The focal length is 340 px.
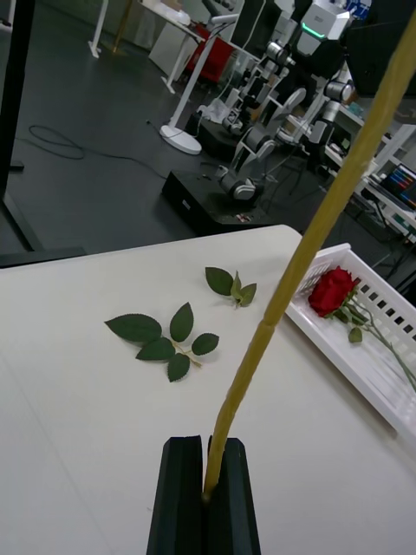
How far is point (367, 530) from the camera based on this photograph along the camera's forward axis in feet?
1.377

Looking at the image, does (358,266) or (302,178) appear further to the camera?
(302,178)

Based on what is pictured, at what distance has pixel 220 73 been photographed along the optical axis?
5722mm

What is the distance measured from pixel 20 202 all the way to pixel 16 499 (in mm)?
1733

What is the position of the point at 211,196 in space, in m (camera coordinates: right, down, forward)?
(0.035, -0.582, 2.435)

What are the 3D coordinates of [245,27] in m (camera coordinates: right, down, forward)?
(0.319, -2.022, 2.712)

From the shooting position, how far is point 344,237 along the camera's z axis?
3.850 metres

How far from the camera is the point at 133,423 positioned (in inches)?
14.70

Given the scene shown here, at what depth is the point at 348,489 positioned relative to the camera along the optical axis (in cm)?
45.1

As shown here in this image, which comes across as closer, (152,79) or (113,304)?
(113,304)

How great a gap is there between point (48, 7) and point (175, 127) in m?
2.703

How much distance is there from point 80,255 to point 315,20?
1.721 meters

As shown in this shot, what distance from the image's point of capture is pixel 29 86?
276.6 centimetres

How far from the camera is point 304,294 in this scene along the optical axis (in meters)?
0.759

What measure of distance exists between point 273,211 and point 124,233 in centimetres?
184.9

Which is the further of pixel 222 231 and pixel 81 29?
pixel 81 29

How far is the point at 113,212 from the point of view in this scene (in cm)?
204.9
